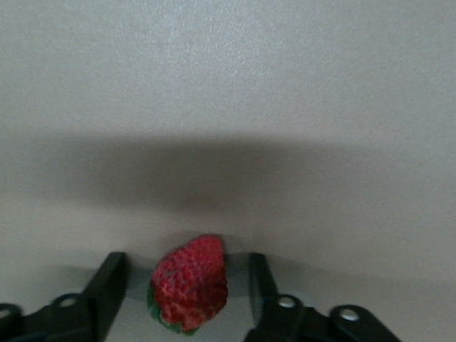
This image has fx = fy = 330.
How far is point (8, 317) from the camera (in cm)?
10.3
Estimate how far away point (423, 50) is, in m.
0.135
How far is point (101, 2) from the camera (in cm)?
13.4
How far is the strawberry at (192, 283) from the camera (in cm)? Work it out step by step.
Actual size ≈ 3.8 cm
Edges: (152, 316), (224, 257)
Size in the image = √((224 - 152)² + (316 - 257)²) = 93 px
Depth = focal length · actual size / size in the image = 330 · 3.8 / 93 = 13.5 cm
